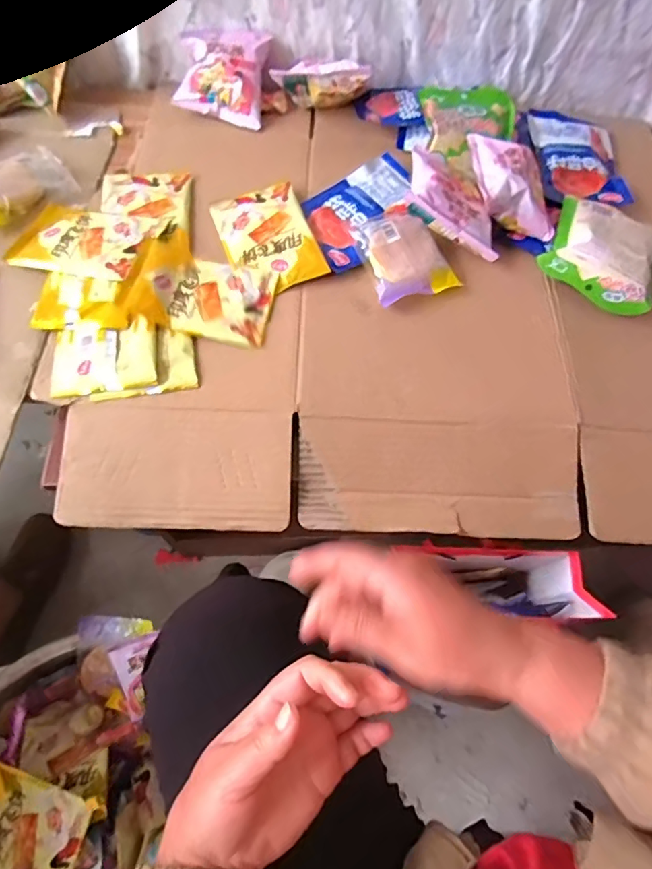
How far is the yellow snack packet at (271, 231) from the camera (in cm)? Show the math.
Endpoints: (249, 192), (289, 289)
True size ≈ 12.1 cm
Size in the image = sqrt((289 - 249)^2 + (289 - 192)^2) = 105 px
Focal length ≈ 510 px
Distance = focal length * true size / size in the image = 510 * 12.1 / 105 = 58.8 cm
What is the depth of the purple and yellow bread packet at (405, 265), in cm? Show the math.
Endpoints: (398, 211), (421, 294)
True size ≈ 9.7 cm
Size in the image = sqrt((421 - 398)^2 + (294 - 211)^2) = 86 px
Distance = focal length * true size / size in the image = 510 * 9.7 / 86 = 57.5 cm
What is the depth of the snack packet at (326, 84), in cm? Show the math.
Endpoints: (271, 78), (371, 78)
True size ≈ 12.9 cm
Size in the image = 371 - 271 = 100 px
Distance = focal length * true size / size in the image = 510 * 12.9 / 100 = 65.8 cm
